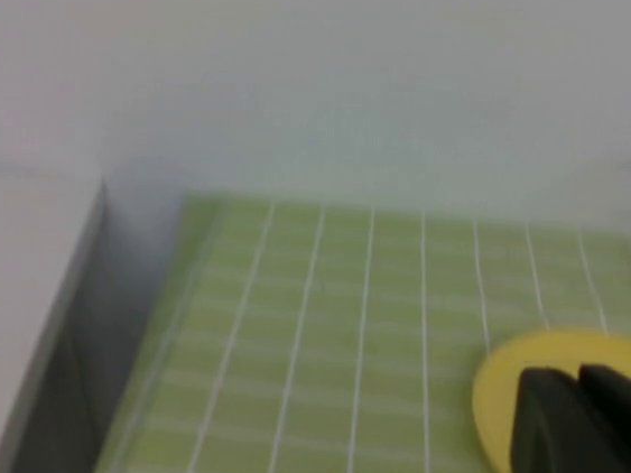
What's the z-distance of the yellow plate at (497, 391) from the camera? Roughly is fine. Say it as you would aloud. Forty-six centimetres.
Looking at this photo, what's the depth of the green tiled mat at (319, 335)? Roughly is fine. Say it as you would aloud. Forty-nine centimetres.
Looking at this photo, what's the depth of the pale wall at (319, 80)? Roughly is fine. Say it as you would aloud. Fifty-four centimetres.
